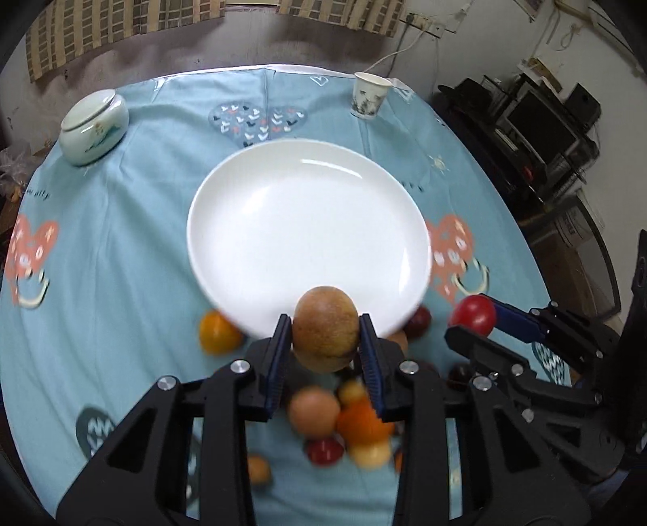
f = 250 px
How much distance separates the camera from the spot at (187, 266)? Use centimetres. 21.7
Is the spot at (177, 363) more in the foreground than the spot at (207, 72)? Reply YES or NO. YES
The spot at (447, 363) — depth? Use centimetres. 23.7
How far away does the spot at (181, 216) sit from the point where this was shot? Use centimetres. 24.1
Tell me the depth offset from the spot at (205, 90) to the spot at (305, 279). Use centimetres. -12.5
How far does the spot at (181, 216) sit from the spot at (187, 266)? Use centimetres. 6.4
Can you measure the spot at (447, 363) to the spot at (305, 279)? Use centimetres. 18.6
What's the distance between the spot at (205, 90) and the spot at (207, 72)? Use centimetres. 10.6
